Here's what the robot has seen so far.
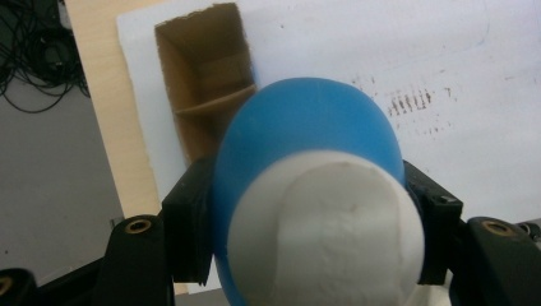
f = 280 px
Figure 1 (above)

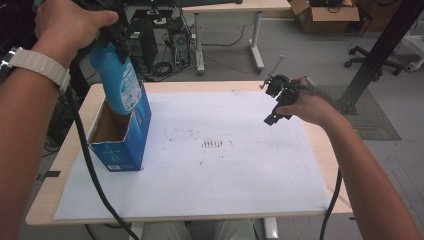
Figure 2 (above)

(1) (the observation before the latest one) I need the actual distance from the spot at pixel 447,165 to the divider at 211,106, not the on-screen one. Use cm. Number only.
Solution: 39.4
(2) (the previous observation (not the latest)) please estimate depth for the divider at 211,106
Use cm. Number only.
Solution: 31.2
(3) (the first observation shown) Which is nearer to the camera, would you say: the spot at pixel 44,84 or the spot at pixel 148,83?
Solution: spot at pixel 148,83
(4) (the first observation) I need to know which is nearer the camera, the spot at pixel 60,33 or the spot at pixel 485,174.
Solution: spot at pixel 485,174
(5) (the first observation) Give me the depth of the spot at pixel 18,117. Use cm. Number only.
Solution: 123.2
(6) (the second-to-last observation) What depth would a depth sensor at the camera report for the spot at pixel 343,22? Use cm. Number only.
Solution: 45.2
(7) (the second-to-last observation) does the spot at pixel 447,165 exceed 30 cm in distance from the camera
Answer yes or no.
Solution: yes
